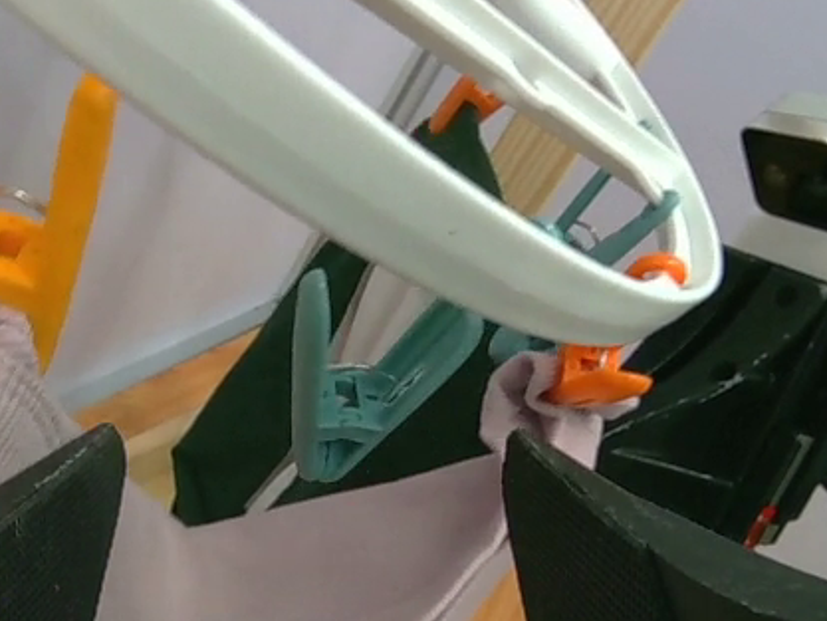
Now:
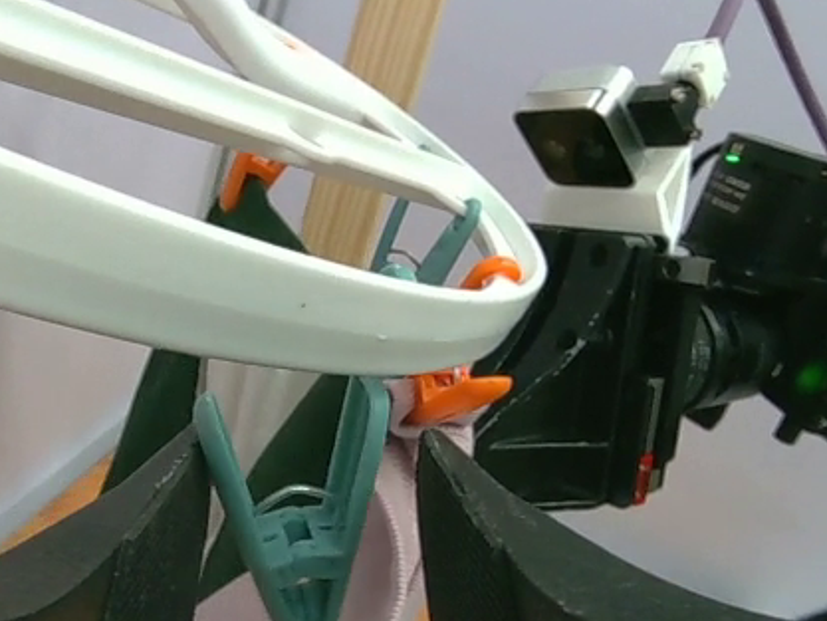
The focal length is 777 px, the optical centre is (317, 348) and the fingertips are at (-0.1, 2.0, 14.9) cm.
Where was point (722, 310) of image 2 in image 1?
out of view
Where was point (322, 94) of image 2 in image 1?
[566, 38]
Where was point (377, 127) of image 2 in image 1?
[604, 89]
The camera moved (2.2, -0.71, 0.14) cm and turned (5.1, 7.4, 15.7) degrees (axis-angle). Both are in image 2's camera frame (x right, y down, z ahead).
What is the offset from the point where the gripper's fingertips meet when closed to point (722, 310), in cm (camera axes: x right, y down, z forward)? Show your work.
Same point in image 1: out of view, so can't triangulate
Depth by eye ≈ 32.6 cm
Right of the camera ≈ 17.2 cm
Down from the camera ≈ -1.6 cm
Offset = (right, down, depth) - fingertips = (17.2, -1.6, 32.6) - (-0.1, 2.0, 14.9) = (17.3, -3.6, 17.7) cm
Between the fingers? no
